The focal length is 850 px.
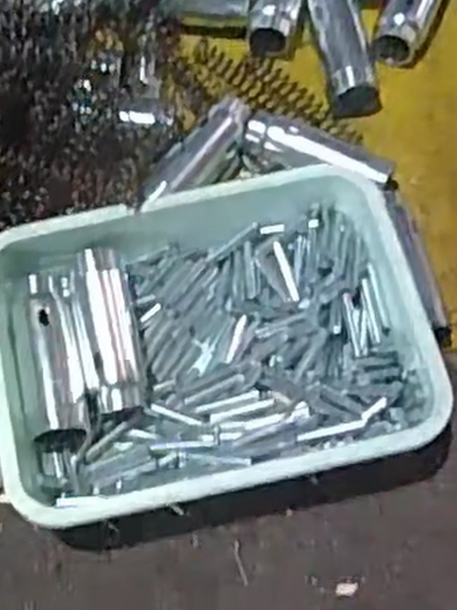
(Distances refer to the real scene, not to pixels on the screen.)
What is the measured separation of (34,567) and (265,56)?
0.271 m

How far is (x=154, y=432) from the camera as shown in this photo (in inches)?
13.89

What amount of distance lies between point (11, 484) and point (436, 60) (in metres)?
0.295

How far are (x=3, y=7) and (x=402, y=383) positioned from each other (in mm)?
239

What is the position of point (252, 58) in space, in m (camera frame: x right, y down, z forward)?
(0.011, -0.123, 0.434)

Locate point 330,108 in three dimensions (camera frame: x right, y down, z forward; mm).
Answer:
(49, -95, 421)

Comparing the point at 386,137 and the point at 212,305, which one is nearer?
the point at 212,305

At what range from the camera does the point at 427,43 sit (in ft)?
1.425

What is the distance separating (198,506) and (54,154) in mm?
166

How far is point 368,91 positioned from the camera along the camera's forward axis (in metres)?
0.420

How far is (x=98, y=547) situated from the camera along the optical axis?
34.0 cm

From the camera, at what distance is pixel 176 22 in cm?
43.6

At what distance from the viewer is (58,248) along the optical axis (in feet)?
1.153

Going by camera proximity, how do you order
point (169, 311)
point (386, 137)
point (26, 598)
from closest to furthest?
point (26, 598), point (169, 311), point (386, 137)

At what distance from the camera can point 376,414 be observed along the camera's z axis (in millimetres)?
340

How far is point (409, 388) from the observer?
0.342 m

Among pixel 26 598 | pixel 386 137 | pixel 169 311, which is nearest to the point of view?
pixel 26 598

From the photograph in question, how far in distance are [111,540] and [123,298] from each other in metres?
0.100

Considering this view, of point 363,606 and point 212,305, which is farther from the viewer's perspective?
point 212,305

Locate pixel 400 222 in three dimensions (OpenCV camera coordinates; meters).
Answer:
(0.075, -0.036, 0.383)

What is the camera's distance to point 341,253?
37.0cm

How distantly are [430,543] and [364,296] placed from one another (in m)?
0.104
